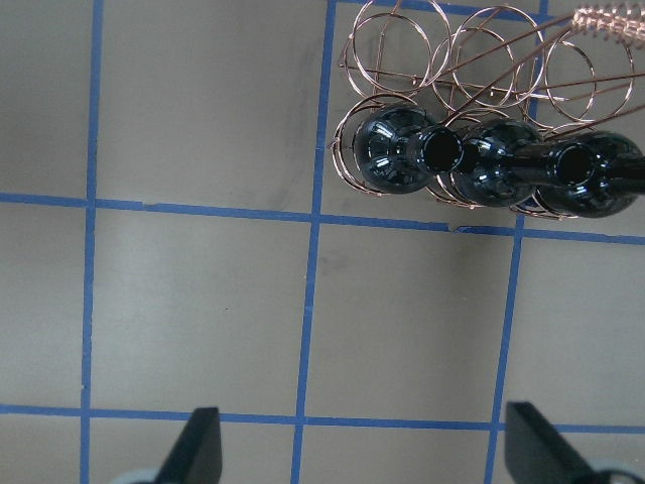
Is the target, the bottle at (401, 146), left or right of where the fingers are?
right
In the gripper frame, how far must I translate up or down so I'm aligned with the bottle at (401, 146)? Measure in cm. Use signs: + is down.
-10.5
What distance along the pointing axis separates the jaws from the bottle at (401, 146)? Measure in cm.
18.3
